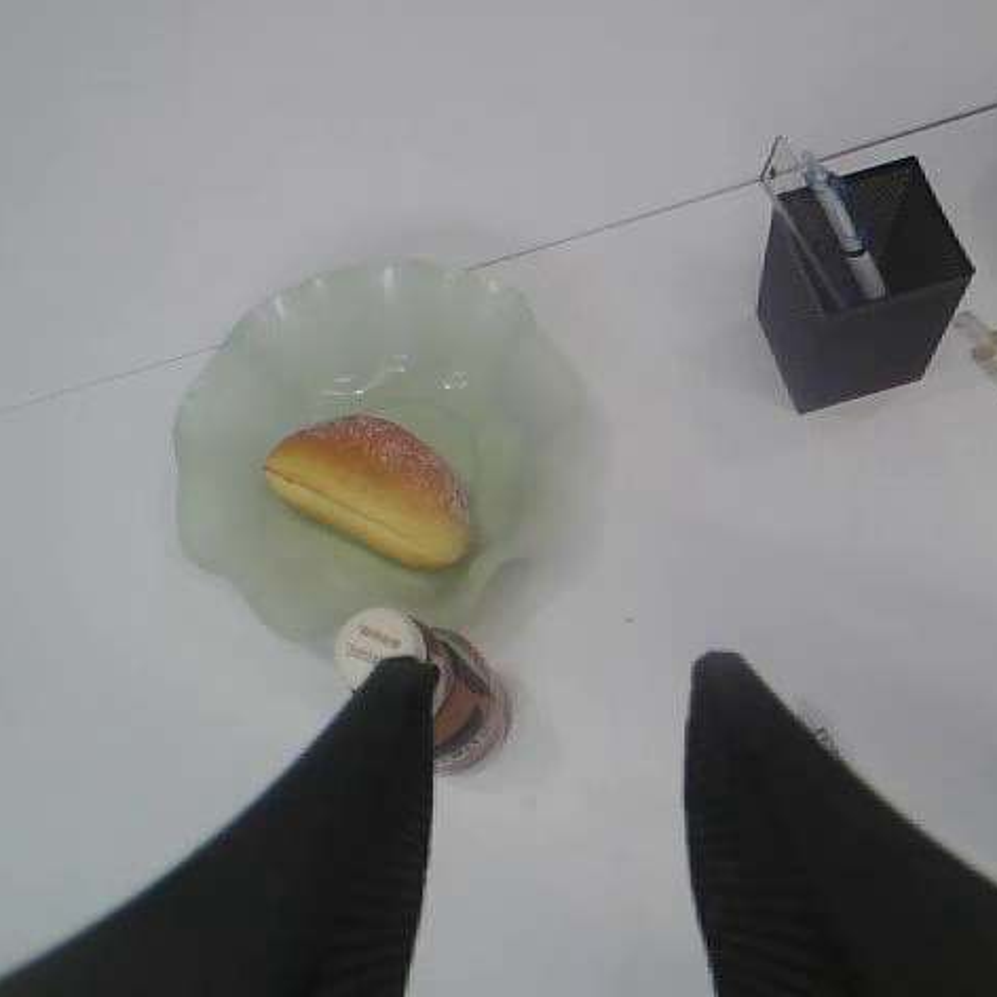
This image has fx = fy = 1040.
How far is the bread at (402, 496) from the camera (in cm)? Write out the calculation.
Real span ≈ 10.4 cm
Opposite edges: (290, 437), (468, 531)
Span in the image = sqrt((468 - 290)^2 + (531 - 437)^2) = 201 px
Distance = focal length * real span / span in the image = 1040 * 10.4 / 201 = 53.8 cm
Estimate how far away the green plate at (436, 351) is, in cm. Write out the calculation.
Real span ≈ 21.4 cm
Opposite edges: (179, 469), (576, 433)
Span in the image = sqrt((576 - 179)^2 + (469 - 433)^2) = 399 px
Distance = focal length * real span / span in the image = 1040 * 21.4 / 399 = 55.8 cm
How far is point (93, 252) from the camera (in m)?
0.676
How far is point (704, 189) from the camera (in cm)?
64.2
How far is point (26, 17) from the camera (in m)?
0.767
